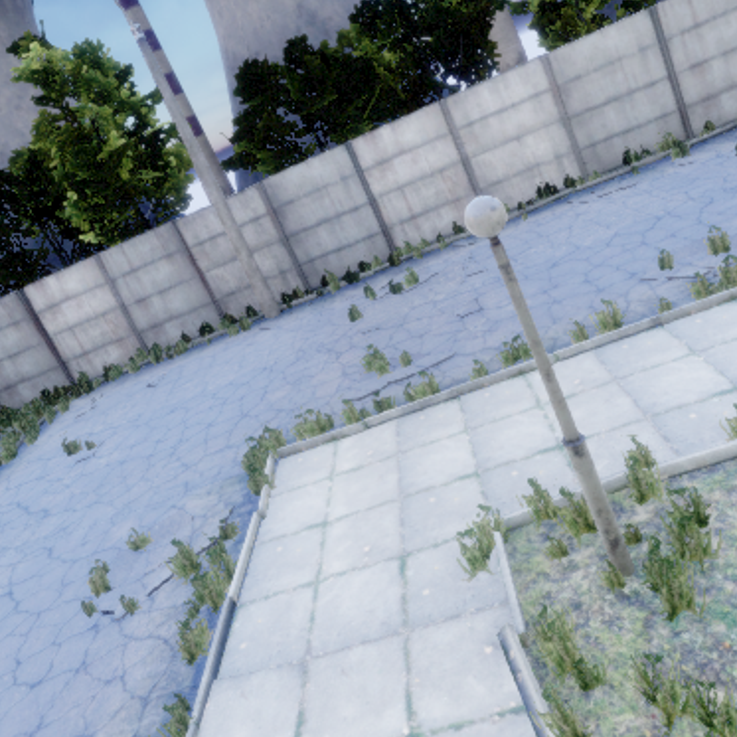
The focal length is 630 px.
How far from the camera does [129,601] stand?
8.26 m

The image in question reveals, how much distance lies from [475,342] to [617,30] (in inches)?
428

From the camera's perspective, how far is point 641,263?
11.4 m

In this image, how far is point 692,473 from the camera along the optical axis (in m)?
6.63

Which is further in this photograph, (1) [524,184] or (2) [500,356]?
(1) [524,184]

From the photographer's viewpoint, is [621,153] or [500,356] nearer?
[500,356]

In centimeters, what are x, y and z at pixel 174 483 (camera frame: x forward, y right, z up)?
(1114, -337, -189)

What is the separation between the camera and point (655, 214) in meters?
13.3

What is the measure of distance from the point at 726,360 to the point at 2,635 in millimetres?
10053

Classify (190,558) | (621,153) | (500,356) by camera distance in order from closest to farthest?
(190,558) → (500,356) → (621,153)

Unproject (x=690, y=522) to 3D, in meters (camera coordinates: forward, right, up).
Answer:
(5.90, 2.70, -1.23)

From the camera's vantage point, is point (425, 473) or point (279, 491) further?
point (279, 491)

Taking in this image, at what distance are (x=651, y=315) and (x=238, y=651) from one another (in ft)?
23.4

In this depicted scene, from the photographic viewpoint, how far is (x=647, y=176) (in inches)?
625

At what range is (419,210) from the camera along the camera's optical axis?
1831 cm

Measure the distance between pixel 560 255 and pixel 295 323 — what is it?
7101 millimetres

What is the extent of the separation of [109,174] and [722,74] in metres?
17.4

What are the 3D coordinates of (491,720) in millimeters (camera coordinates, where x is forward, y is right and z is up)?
(5287, 873, -2529)

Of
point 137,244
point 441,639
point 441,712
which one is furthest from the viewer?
point 137,244

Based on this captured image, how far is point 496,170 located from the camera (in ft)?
58.4

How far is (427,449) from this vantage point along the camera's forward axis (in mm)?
8871

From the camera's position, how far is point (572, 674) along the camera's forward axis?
5.13m

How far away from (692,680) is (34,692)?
22.6 feet
